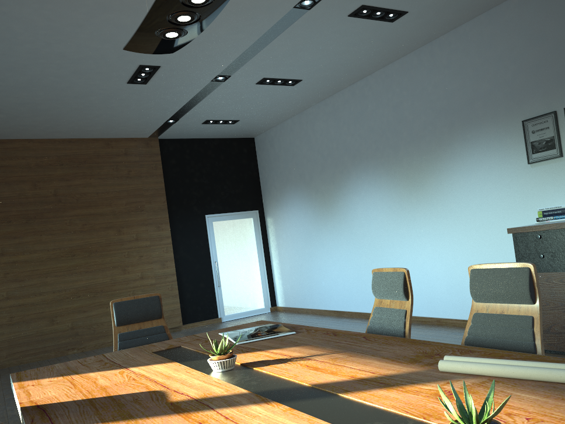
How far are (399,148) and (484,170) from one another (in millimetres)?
1458

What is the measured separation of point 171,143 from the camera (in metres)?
10.1

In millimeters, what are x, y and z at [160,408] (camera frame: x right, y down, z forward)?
(-472, 761, 1965)

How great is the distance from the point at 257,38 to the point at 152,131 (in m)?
4.04

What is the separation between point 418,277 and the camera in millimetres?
7305

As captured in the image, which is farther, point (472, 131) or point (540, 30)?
point (472, 131)

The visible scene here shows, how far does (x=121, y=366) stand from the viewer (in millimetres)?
2909

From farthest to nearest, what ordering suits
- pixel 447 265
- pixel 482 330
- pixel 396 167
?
pixel 396 167 > pixel 447 265 > pixel 482 330

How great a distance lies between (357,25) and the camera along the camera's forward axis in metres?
5.97

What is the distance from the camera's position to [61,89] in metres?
6.66

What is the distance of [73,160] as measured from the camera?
358 inches

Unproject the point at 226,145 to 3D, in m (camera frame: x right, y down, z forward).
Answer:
(-1.15, -1.36, 10.75)

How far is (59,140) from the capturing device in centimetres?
902

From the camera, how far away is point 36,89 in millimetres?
6562

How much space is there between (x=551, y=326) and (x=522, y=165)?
187 cm

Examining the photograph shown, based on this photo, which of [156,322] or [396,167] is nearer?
[156,322]

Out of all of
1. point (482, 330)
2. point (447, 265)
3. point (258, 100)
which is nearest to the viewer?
point (482, 330)

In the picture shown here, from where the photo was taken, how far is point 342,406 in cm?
172

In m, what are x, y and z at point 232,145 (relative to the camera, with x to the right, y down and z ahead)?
(-1.05, -1.38, 10.81)

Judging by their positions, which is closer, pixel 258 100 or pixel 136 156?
pixel 258 100

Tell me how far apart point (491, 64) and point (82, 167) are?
6.75 m

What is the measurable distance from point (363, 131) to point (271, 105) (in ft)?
5.56

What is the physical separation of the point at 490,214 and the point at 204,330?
5.50m
